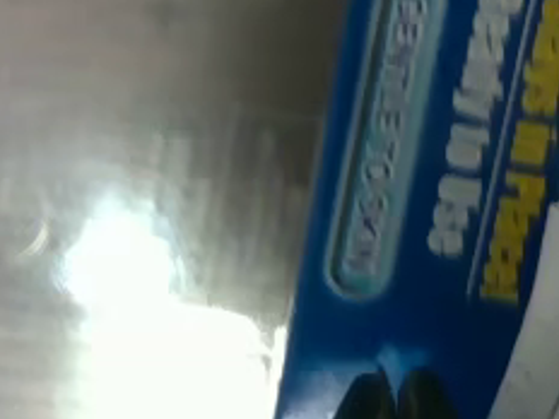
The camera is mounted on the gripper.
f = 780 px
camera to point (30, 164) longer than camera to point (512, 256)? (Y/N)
Y

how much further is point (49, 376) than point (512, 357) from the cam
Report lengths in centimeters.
4.9 centimetres

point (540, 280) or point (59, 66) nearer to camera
point (540, 280)

